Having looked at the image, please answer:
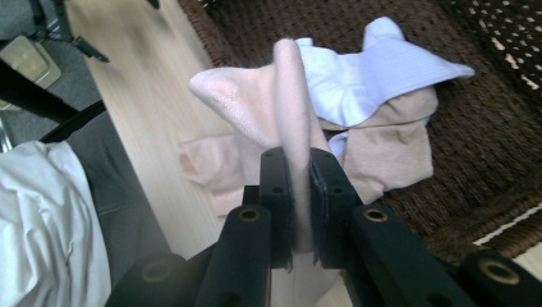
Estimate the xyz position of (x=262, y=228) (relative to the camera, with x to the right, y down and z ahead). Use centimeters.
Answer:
(-0.2, 1.8, 6.6)

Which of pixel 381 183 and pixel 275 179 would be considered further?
pixel 381 183

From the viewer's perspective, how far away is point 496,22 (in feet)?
0.92

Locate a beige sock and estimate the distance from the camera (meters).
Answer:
(389, 154), 0.281 meters

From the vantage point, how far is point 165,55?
0.38 m

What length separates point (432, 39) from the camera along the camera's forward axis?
0.31 m

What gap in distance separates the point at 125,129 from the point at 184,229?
0.16 m

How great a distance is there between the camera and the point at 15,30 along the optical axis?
130.1 centimetres

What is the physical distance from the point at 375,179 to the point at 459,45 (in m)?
0.18

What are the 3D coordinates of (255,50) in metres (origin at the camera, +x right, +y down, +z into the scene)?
(-0.019, -0.130, 0.348)

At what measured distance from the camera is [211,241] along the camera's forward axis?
12.86 inches

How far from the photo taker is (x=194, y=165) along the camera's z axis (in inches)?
12.27

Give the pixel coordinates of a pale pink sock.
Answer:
[281,96]

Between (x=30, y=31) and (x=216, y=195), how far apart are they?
154.6cm

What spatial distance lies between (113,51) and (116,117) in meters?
0.10

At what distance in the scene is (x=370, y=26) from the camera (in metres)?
0.32

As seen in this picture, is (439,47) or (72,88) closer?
(439,47)

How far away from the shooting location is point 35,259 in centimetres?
33.2

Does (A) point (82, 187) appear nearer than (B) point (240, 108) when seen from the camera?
No
